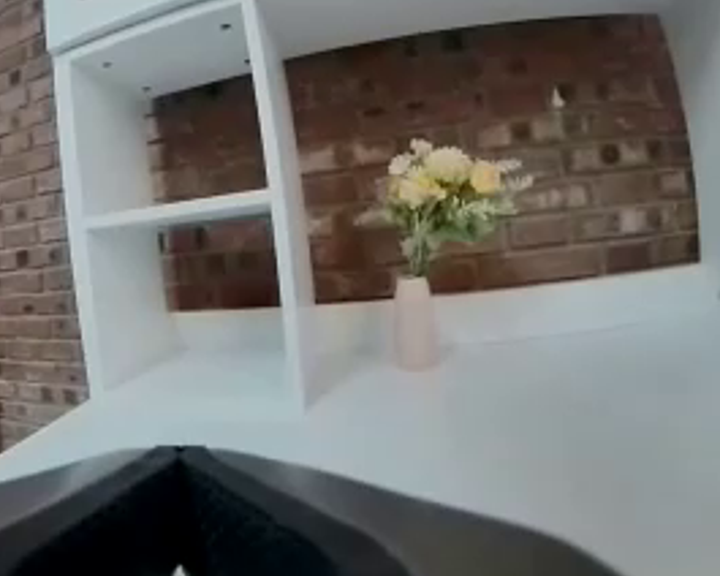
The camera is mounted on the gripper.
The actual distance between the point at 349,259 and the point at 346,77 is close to 0.325 m.
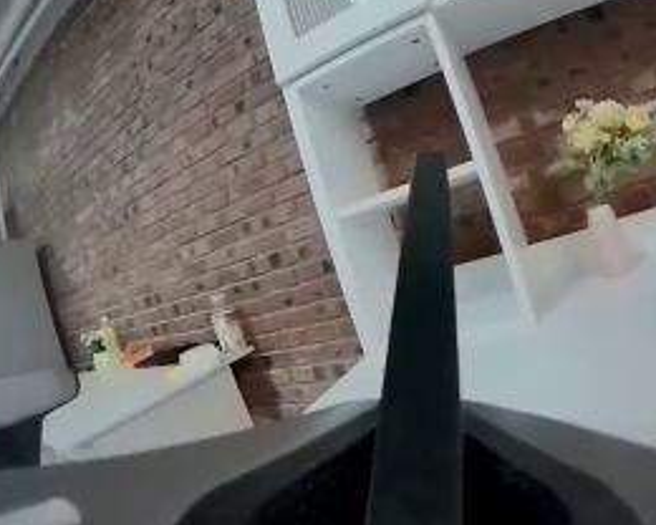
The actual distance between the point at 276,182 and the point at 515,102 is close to 0.665 m.
